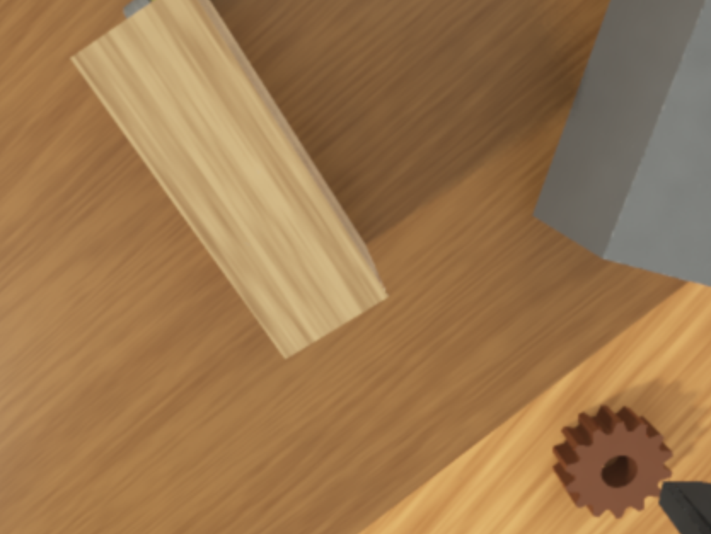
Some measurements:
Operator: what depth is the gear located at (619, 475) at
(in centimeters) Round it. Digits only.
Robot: 28
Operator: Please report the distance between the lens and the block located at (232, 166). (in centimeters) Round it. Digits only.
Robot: 18
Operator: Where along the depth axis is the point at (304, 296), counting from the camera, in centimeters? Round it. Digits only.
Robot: 19
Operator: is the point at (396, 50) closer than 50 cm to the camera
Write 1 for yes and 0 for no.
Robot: 1
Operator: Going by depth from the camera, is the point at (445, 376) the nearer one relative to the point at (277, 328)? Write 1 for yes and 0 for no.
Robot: 0
